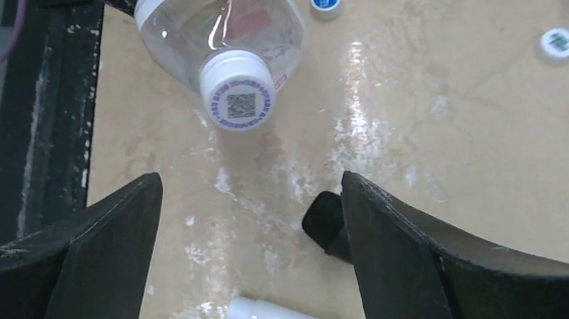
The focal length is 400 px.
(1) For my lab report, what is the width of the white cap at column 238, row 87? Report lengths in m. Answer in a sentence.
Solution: The white cap at column 238, row 87 is roughly 0.028 metres across.
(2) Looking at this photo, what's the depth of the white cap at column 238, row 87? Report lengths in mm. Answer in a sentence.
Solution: Looking through the camera, the white cap at column 238, row 87 is about 155 millimetres away.
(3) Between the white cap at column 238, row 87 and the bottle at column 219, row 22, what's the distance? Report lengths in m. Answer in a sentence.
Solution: The distance of the white cap at column 238, row 87 from the bottle at column 219, row 22 is about 0.036 metres.
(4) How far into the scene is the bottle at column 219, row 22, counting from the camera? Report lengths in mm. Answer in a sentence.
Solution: From the viewpoint of this photo, the bottle at column 219, row 22 is 173 millimetres away.
